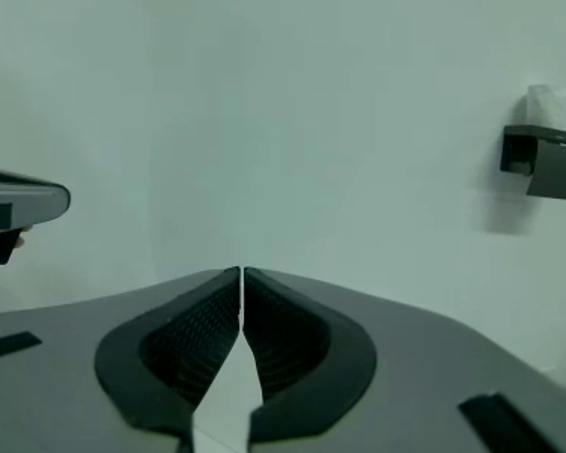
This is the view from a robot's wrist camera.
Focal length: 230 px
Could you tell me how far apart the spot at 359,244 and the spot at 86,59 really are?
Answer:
Approximately 91.1 centimetres.
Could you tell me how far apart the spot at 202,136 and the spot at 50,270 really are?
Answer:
Approximately 61.4 centimetres.
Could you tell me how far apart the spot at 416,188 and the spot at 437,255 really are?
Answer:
Approximately 18.0 centimetres.
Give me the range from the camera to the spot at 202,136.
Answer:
Approximately 61.8 centimetres.
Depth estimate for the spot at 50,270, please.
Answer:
Approximately 47.1 centimetres.
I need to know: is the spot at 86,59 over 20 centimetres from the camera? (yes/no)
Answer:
Yes.
